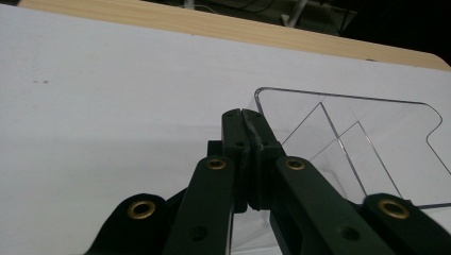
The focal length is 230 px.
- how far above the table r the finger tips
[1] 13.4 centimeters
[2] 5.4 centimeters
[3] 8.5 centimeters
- [3]
